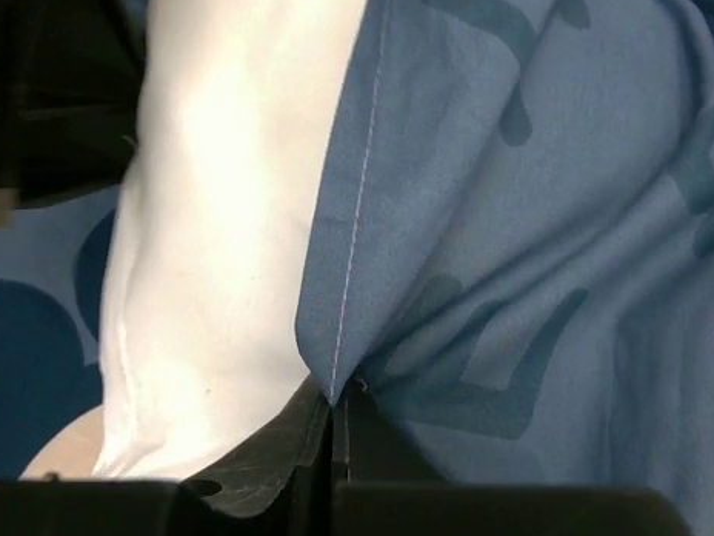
Find the distance between pixel [577, 108] and the camera. (Unit: centimetres) Just the number. Answer: 18.1
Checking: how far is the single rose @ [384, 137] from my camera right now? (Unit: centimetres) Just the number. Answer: single rose not found
Estimate the distance from the camera to pixel [57, 107]. (Unit: centimetres) Just the number. Answer: 15.1
